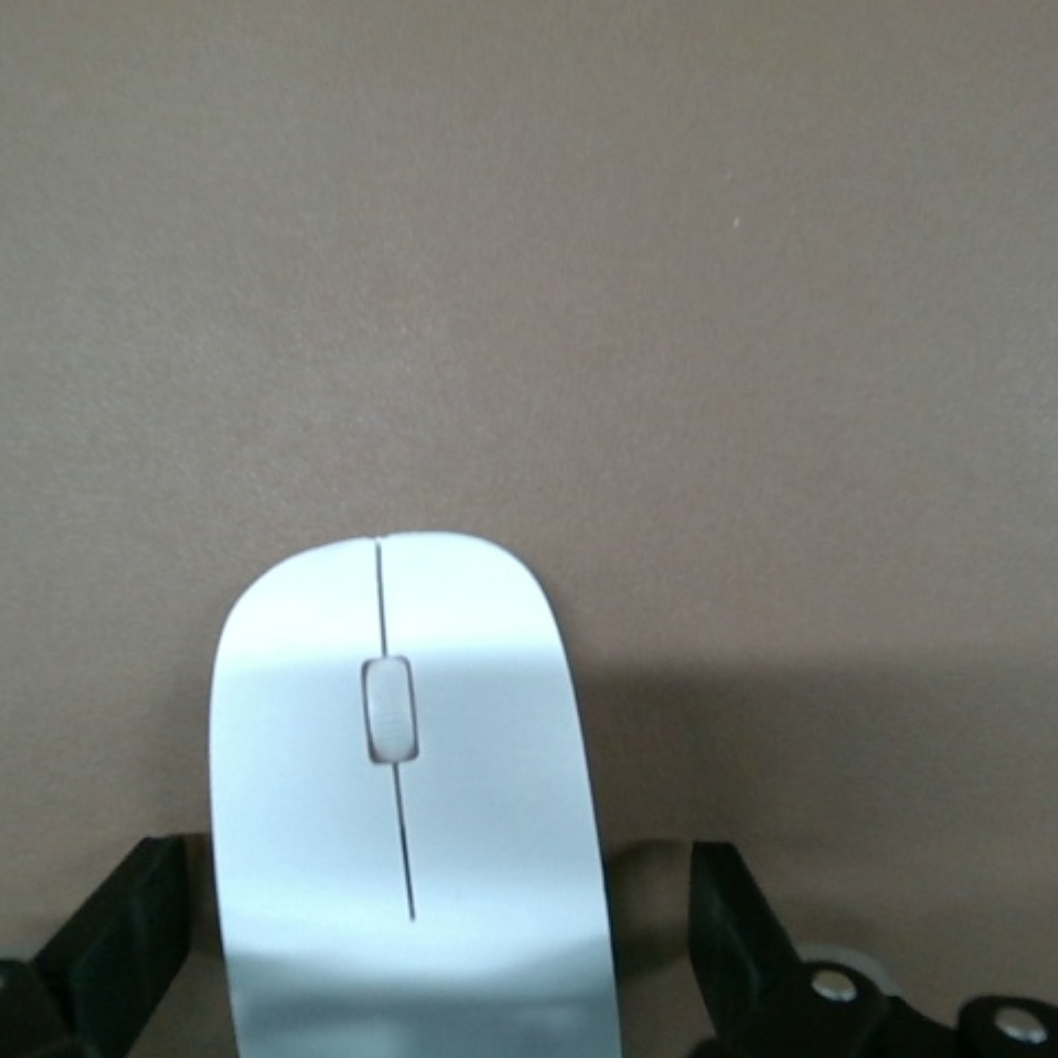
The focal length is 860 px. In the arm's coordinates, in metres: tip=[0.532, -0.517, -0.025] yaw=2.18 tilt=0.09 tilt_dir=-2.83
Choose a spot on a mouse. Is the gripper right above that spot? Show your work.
Mouse: pixel (411, 876)
Where the gripper would land: (440, 861)
Offset right in the image: about -0.002 m
Offset up in the image: about 0.011 m
Image right, in the arm's axes = (cos(yaw), sin(yaw)) = (cos(2.18), sin(2.18)) = (-0.572, 0.820)
Image up, in the arm's axes = (-sin(yaw), cos(yaw)) = (-0.820, -0.572)
Move = offset right * image right + offset up * image up = -0.002 * (-0.572, 0.820) + 0.011 * (-0.820, -0.572) = (-0.008, -0.008) m
New position = tip + move = (0.532, -0.517) + (-0.008, -0.008) = (0.524, -0.525) m
Length of the move = sqrt((-0.008)^2 + (-0.008)^2) = 0.011 m
Lined up (within 0.02 m)? 0.011 < 0.02, so yes
